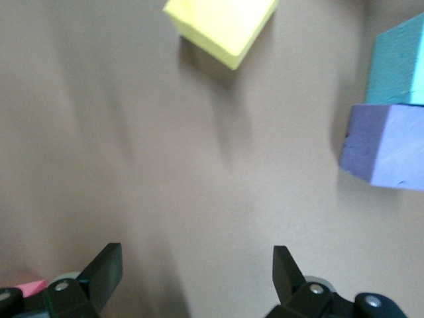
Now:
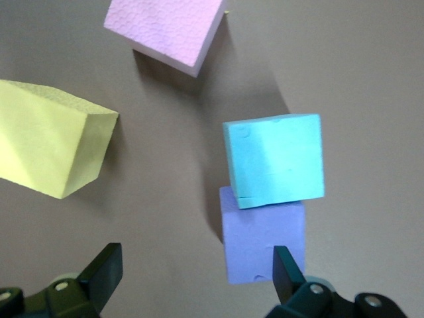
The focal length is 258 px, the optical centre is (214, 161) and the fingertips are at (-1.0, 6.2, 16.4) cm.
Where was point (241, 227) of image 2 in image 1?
[404, 125]
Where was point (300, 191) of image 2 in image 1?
out of view
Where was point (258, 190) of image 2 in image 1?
out of view
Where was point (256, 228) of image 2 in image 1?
[418, 129]
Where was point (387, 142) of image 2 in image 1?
out of view
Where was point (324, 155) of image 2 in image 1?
out of view
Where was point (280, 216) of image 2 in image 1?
out of view
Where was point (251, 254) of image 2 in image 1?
[404, 157]
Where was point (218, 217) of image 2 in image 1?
[341, 137]
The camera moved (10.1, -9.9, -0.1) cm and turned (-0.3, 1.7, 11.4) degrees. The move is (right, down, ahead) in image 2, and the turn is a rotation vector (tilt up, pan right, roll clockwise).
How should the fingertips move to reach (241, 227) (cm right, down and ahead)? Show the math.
Same point in image 1: (404, 125)
Lens distortion: small
Corrected for the turn = (404, 125) rotated by (0.3, -1.7, -11.4) degrees = (382, 89)
Disparity in x = 382 - 241 = 141 px
Pixels from centre = 382 - 214 = 168 px
Depth = (focal length * move right - pixels from centre * move ahead) / disparity = (258 * 10.1 - 168 * (-0.1)) / 141 = (2605.8 - (-16.8)) / 141 = 2622.6 / 141 = 18.6 cm
Right of the camera = (x - centre x) * depth / focal length = (241 - 214) * 18.6 / 258 = 1.9 cm
Down from the camera = (y - centre y) * depth / focal length = (227 - 161) * 18.6 / 258 = 4.8 cm
From the fingertips = (right, down, depth) - fingertips = (1.9, 4.8, 18.6) - (-1.0, 6.2, 16.4) = (2.9, -1.4, 2.2) cm
Between the fingers? no
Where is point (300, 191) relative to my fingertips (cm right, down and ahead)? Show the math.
Same point in image 1: out of view, so can't triangulate
Depth by eye ~ 17.7 cm
Right of the camera = (x - centre x) * depth / focal length = (300 - 214) * 17.7 / 258 = 5.9 cm
Down from the camera = (y - centre y) * depth / focal length = (191 - 161) * 17.7 / 258 = 2.1 cm
From the fingertips = (right, down, depth) - fingertips = (5.9, 2.1, 17.7) - (-1.0, 6.2, 16.4) = (6.9, -4.1, 1.3) cm
Between the fingers? no
